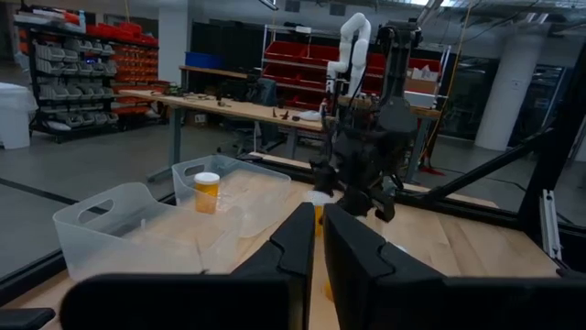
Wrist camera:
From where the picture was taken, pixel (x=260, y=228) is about 529 mm away.
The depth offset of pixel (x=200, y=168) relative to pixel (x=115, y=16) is -3786 mm.
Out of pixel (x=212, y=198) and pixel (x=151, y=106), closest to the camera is pixel (x=212, y=198).
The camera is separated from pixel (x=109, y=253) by 332 mm.
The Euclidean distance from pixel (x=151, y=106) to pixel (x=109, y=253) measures 4921 mm.
